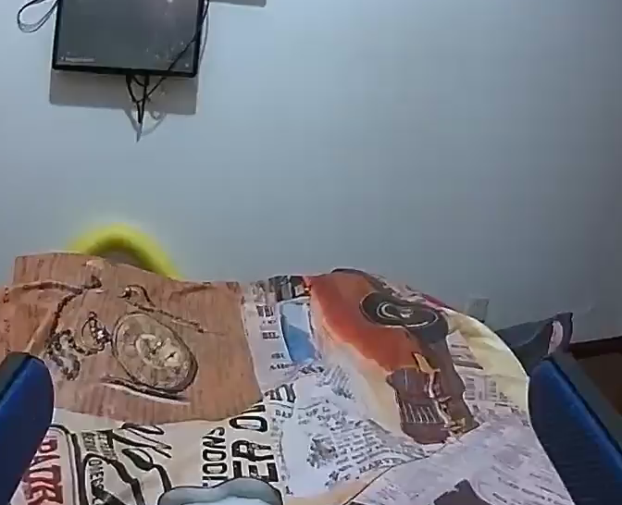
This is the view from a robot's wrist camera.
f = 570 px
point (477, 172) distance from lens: 1.8 m
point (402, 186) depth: 1.8 m
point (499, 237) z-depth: 1.9 m
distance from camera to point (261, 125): 1.6 m
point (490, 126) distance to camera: 1.8 m
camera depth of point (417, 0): 1.6 m
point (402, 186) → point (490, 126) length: 0.4 m
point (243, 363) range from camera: 0.9 m
